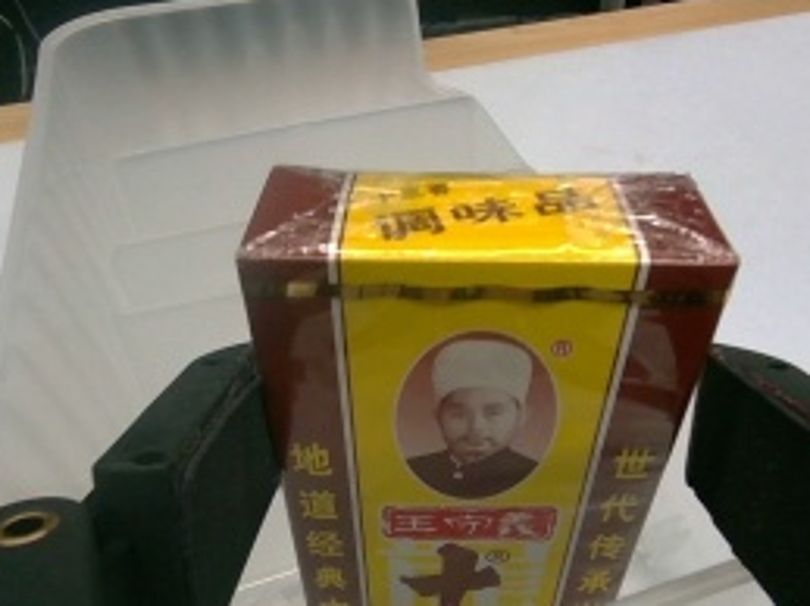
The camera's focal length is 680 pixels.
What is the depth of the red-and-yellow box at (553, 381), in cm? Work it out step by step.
Actual span ≈ 5.5 cm
Edges: (276, 439), (705, 351)
Span in pixels = √((705 − 276)² + (439 − 351)²) = 438 px
Distance = focal length × actual span ÷ span in pixels = 680 × 5.5 ÷ 438 = 8.5 cm
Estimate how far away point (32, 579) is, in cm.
5.6
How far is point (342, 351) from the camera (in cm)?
8.2
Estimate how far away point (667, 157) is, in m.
0.324
